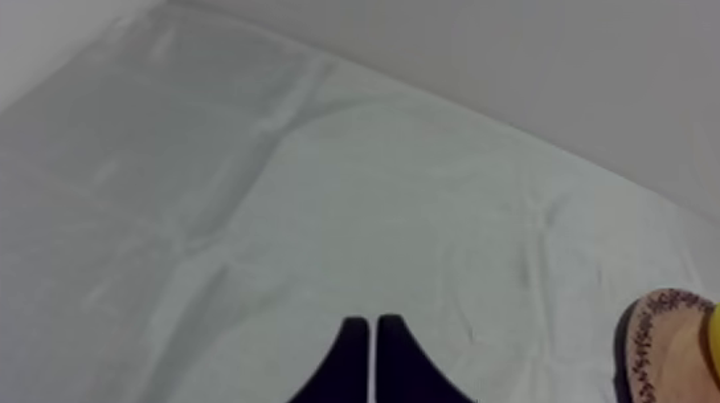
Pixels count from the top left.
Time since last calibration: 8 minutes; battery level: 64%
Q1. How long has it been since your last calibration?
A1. 8 minutes.

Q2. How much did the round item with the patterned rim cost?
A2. I can't tell its price from the photo.

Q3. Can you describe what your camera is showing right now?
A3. My dark gripper fingers are over a mostly empty, wrinkled pale sheet, with part of a round, patterned-rim item and something yellow at the right edge.

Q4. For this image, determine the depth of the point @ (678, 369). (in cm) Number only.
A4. 38.8

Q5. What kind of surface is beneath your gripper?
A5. A wrinkled, pale sheet or cloth.

